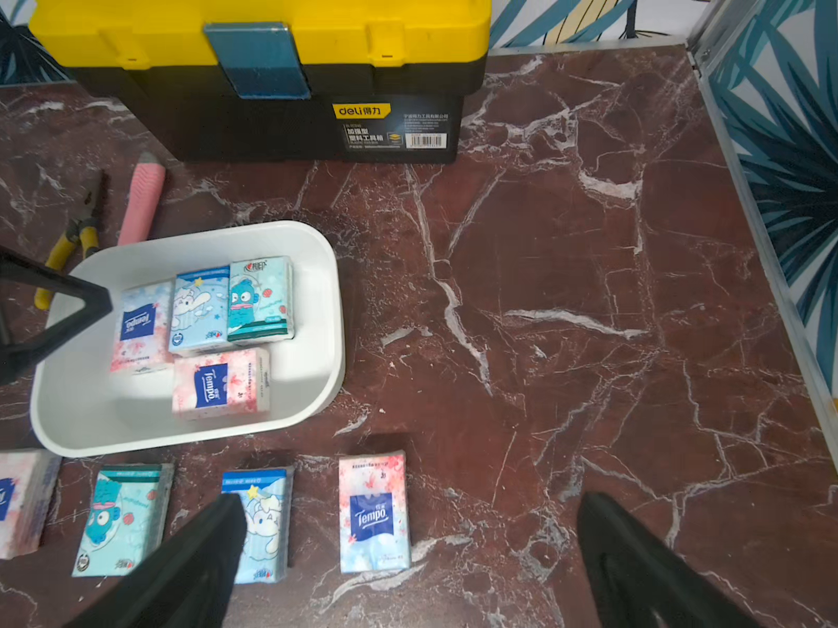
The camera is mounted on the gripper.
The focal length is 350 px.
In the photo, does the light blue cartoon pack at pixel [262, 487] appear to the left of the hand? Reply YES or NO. YES
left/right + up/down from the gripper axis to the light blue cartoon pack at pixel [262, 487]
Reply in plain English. Shift 11.9 cm to the left and 15.8 cm down.
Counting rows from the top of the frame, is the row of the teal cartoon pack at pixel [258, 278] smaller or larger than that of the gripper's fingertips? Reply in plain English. The row number is smaller for the teal cartoon pack at pixel [258, 278].
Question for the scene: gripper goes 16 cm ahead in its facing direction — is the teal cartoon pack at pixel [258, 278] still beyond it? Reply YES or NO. YES
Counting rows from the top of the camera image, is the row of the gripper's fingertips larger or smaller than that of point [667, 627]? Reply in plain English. The row number is smaller for the gripper's fingertips.
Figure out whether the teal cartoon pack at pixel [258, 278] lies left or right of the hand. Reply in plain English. Going by the photo, left.
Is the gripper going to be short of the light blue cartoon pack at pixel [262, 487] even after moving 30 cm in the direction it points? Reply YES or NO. NO
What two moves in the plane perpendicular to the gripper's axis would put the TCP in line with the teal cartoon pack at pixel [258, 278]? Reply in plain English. To center the teal cartoon pack at pixel [258, 278] on the tool axis, the gripper moves 14.4 cm to the left and 3.6 cm down.
